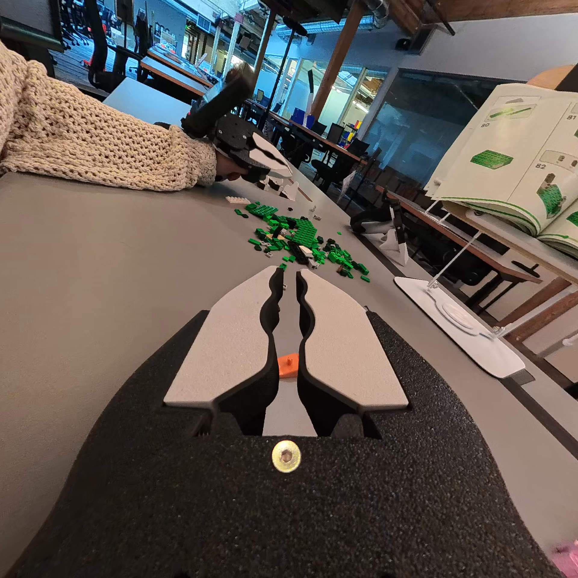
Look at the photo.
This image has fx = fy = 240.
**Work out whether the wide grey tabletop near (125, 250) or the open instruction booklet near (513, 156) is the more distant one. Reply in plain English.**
Looking at the wide grey tabletop near (125, 250) and the open instruction booklet near (513, 156), the one further back is the open instruction booklet.

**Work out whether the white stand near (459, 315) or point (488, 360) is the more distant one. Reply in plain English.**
Looking at the white stand near (459, 315) and point (488, 360), the one further back is the white stand near (459, 315).

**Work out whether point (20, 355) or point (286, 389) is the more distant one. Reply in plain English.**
Looking at point (20, 355) and point (286, 389), the one further back is point (286, 389).

